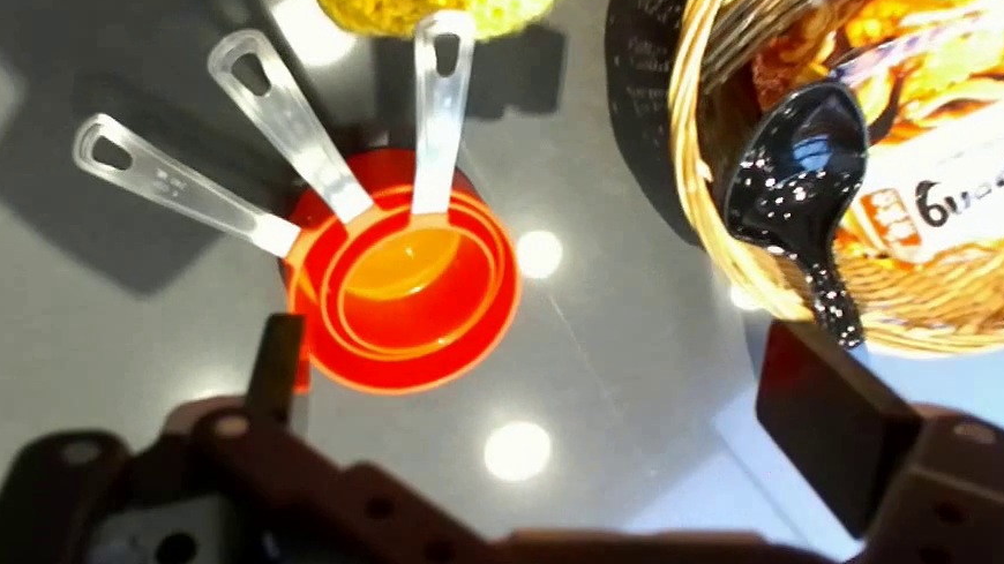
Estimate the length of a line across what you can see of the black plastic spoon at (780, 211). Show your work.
Real size ≈ 4.6 cm
Edge pixels: (722, 210), (843, 214)
Apparent size = sqrt((843 - 722)^2 + (214 - 210)^2) = 121 px
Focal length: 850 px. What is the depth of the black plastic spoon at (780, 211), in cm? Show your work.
Depth = focal length * real size / apparent size = 850 * 4.6 / 121 = 32.3 cm
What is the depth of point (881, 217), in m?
0.332
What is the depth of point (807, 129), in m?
0.291
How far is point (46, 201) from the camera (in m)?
0.331
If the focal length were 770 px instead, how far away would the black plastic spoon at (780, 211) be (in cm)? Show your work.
Depth = focal length * real size / apparent size = 770 * 4.6 / 121 = 29.3 cm
